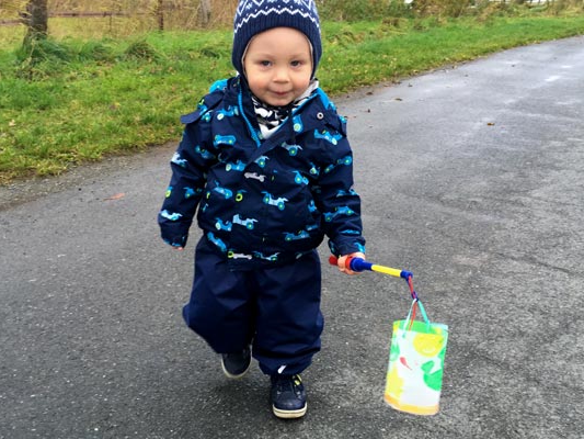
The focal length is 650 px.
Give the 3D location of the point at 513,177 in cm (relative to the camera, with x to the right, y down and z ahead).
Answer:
(187, -36, 548)

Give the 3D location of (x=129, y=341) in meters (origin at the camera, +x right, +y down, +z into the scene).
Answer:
(-0.74, 0.56, 2.99)

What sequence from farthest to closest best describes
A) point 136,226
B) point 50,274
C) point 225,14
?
point 225,14
point 136,226
point 50,274

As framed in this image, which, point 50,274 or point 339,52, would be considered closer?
point 50,274

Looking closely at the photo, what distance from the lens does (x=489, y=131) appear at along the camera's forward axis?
712 centimetres

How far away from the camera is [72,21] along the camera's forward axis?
461 inches

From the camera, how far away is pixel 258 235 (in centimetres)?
230

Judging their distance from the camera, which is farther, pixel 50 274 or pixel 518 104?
pixel 518 104

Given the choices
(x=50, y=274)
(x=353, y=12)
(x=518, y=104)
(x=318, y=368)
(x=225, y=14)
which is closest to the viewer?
(x=318, y=368)

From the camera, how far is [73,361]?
2.82 meters

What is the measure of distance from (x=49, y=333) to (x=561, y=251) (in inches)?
118

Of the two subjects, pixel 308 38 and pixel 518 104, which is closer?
pixel 308 38

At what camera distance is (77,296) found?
11.1 ft

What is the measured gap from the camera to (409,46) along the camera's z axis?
13.0m

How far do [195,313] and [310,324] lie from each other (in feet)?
1.44

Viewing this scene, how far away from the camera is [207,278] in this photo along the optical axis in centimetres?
241

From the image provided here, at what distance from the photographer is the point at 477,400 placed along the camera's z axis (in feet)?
8.63

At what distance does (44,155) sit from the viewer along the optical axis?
5.44m

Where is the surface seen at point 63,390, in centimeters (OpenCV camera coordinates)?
(-92, 69, 263)

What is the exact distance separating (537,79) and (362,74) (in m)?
3.07

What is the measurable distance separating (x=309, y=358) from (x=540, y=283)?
171 centimetres

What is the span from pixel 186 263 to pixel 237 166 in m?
1.64

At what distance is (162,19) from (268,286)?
41.8 feet
